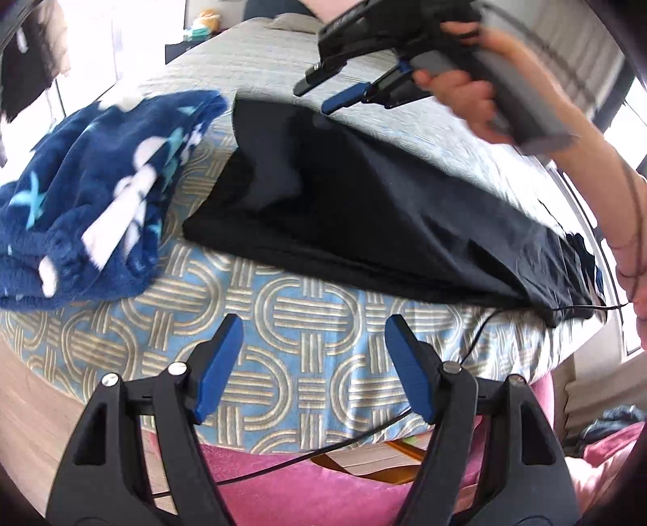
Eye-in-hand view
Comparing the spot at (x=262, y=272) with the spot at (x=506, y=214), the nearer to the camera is the spot at (x=262, y=272).
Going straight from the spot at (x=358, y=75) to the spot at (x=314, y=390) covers 804 millimeters.
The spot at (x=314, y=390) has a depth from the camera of 176 millimeters.
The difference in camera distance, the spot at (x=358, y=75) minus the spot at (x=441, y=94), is 470 millimeters.
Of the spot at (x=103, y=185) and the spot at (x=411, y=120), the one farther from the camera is the spot at (x=411, y=120).
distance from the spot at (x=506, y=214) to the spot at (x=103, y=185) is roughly 595 millimeters
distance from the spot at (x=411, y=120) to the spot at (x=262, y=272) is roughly 511 millimeters
